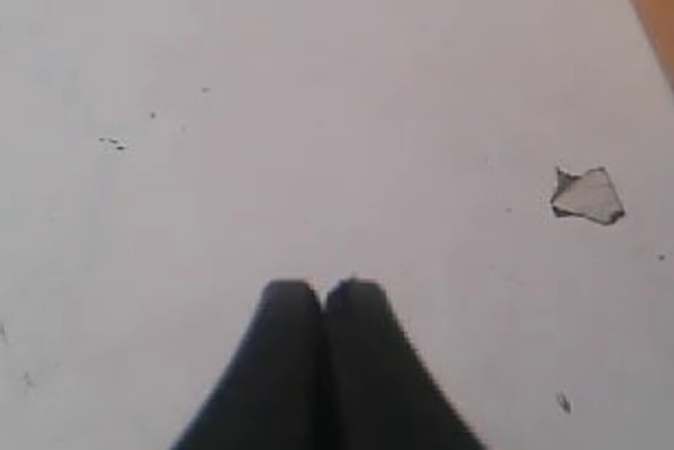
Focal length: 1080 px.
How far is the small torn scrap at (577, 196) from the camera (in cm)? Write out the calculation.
Physical size ≈ 2.0 cm
Opposite edges: (549, 196), (620, 196)
Apparent size = 620 - 549 = 71 px
Depth = focal length × physical size / apparent size = 1080 × 2.0 / 71 = 30.4 cm
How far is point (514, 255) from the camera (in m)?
0.29
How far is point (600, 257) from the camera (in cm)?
29.6
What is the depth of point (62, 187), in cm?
31.0
